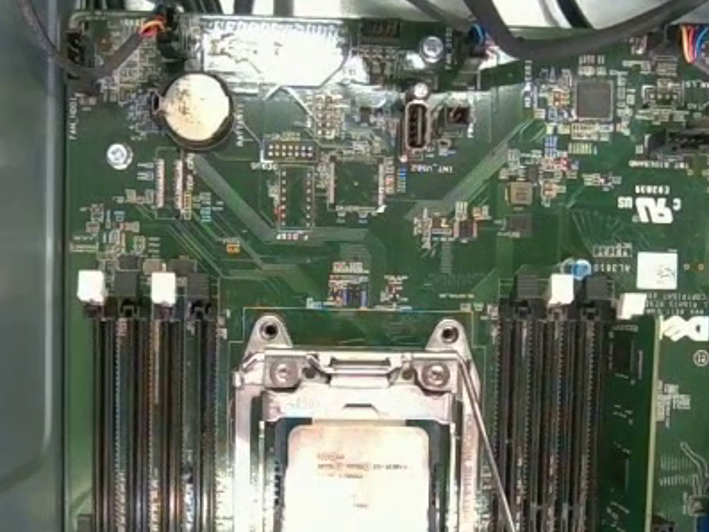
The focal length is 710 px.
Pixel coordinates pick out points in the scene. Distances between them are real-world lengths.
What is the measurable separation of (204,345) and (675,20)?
0.622 feet

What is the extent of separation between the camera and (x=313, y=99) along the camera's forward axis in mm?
226

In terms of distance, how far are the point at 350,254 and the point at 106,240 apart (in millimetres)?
76

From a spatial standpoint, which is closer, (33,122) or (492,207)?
(33,122)

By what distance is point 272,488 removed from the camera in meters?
0.216

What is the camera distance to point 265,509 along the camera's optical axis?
21.6 cm

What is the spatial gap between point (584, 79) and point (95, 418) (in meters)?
0.188

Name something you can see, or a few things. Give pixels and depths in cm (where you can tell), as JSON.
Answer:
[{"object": "thin wire lever", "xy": [509, 525]}, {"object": "cpu", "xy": [359, 491], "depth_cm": 21.3}]

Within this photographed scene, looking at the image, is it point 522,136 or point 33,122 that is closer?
point 33,122

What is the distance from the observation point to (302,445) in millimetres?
213

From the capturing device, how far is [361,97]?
0.227 m

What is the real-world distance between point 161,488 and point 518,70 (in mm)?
174

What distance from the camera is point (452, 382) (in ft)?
0.721

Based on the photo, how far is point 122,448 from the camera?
0.705 feet

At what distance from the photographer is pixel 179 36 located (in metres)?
0.217

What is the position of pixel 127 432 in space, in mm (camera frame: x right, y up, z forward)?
(-71, -52, 215)

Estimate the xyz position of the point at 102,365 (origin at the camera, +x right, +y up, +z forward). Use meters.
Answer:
(-0.077, -0.030, 0.213)
